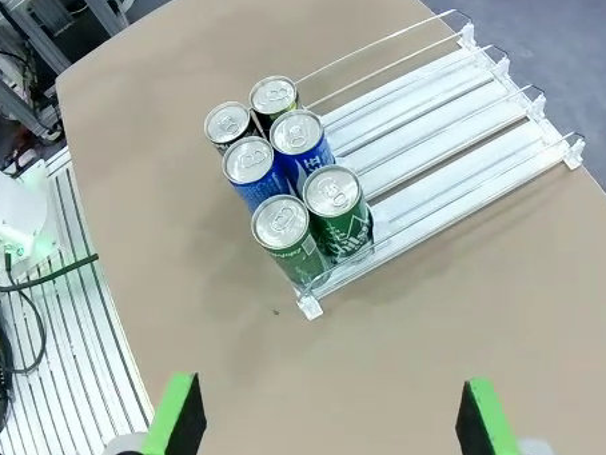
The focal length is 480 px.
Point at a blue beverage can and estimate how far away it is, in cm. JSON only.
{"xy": [298, 136], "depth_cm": 44.6}
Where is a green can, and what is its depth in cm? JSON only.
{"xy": [342, 216], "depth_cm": 41.3}
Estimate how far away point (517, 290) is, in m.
0.49
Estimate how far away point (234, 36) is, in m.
0.71
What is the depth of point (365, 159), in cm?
57.8
